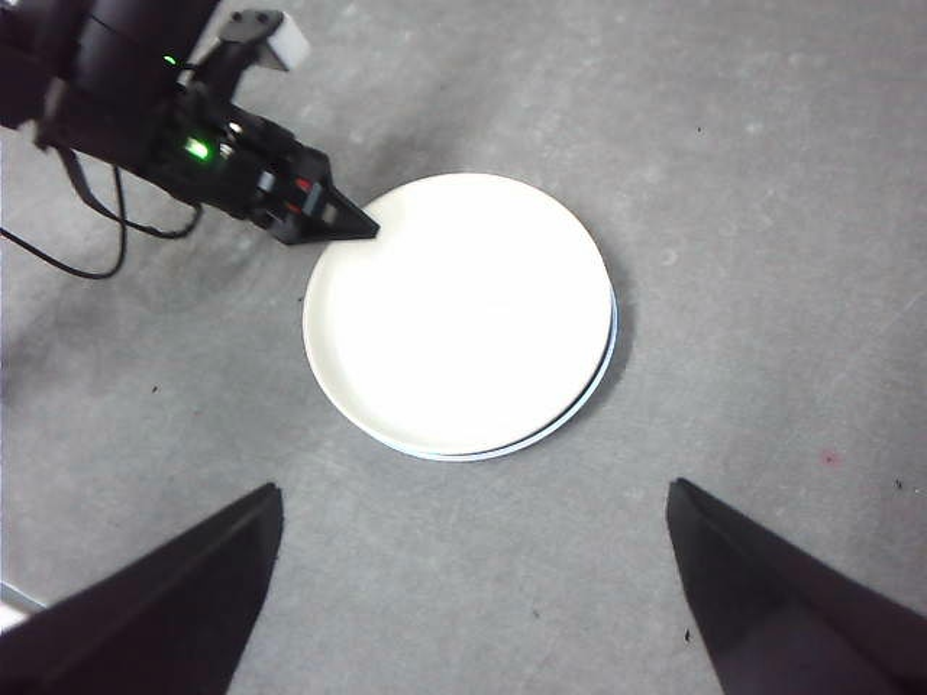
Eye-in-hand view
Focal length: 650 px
- tool-frame planar fingertip move to the small white-grey block at (273,41) (inches): 4.5 to the left / 3.9 up
- lens-to-small white-grey block at (273,41) distance (inches): 14.7
